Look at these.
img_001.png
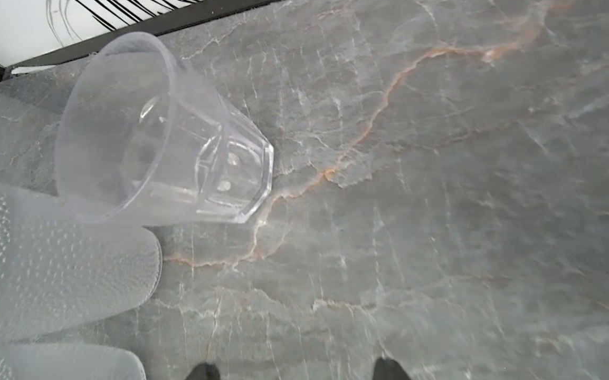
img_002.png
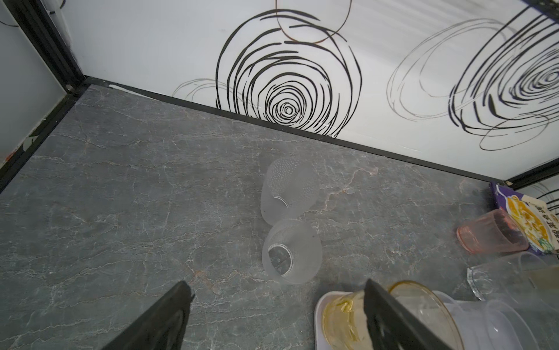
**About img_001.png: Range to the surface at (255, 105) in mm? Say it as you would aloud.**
two hundred thirty-six millimetres

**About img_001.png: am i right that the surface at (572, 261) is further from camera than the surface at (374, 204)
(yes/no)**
no

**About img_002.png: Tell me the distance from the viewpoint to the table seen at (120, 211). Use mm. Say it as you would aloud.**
two hundred seventy-nine millimetres

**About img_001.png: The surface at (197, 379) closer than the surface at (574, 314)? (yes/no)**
yes

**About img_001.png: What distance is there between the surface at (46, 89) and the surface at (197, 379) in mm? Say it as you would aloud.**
four hundred twenty-six millimetres

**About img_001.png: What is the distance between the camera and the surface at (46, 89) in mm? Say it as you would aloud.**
three hundred eighty-four millimetres

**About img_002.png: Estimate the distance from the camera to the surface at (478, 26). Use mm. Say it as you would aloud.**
three hundred twenty millimetres

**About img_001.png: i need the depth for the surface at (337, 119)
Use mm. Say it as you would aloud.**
two hundred five millimetres

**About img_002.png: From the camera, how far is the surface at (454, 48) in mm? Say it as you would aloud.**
three hundred forty-seven millimetres

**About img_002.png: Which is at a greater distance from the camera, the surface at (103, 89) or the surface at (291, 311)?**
the surface at (103, 89)

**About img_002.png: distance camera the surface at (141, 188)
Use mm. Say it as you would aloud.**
three hundred two millimetres

